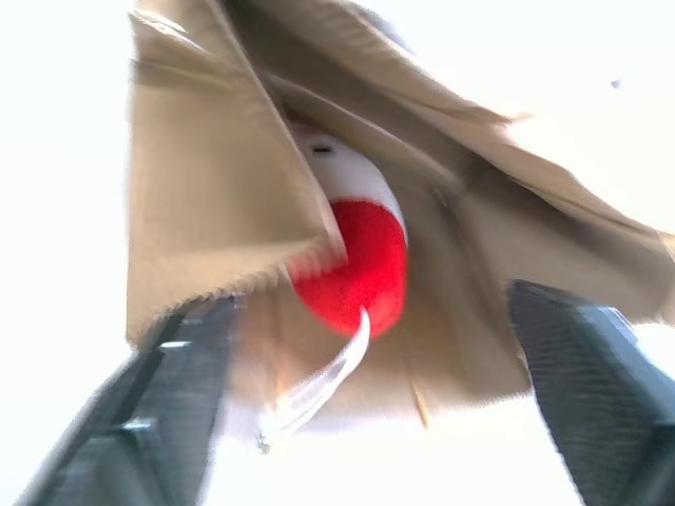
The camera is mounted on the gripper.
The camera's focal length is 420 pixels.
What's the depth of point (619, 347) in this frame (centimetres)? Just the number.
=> 6.7
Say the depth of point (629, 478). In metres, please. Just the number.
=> 0.062
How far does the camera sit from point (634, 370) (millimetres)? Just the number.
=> 63
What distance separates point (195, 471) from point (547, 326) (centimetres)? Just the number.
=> 7.4
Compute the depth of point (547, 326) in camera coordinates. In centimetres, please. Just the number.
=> 8.5
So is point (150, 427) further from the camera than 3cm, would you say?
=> yes
